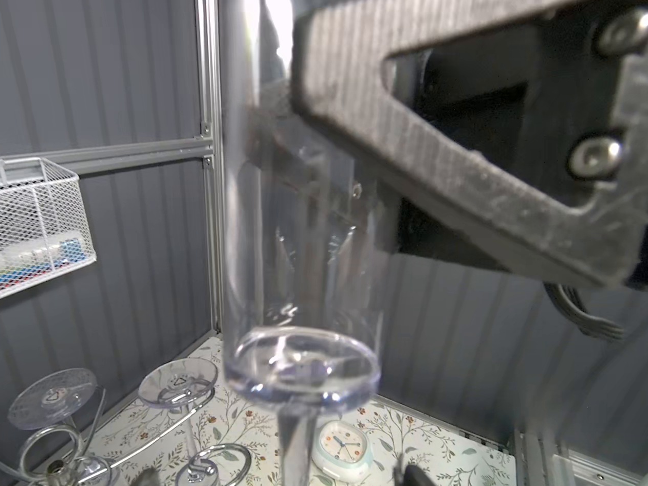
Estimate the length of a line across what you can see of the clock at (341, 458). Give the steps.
Actual size ≈ 9.7 cm
Edges: (336, 479), (350, 424)
Size in pixels = √((350 − 336)² + (479 − 424)²) = 57 px
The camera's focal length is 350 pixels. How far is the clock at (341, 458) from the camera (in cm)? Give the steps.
Depth = focal length × actual size / size in pixels = 350 × 9.7 / 57 = 59.6 cm
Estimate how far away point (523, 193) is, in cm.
6.2
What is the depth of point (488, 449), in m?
0.647
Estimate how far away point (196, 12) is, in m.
0.676
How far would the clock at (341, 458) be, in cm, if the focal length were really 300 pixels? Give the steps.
Depth = focal length × actual size / size in pixels = 300 × 9.7 / 57 = 51.1 cm
